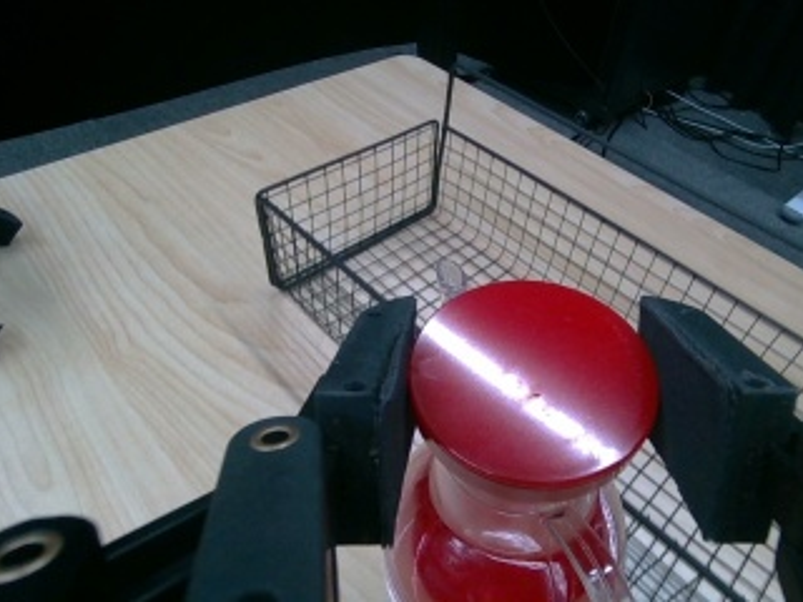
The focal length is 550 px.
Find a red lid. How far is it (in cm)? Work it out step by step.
Location: (533, 377)
Edge pixels: (412, 385), (656, 385)
Span in the image = 656 - 412 = 244 px
True span ≈ 3.6 cm
Distance = focal length · true span / span in the image = 550 · 3.6 / 244 = 8.1 cm
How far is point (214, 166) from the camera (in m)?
0.445
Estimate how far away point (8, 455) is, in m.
0.269
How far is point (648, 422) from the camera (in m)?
0.077
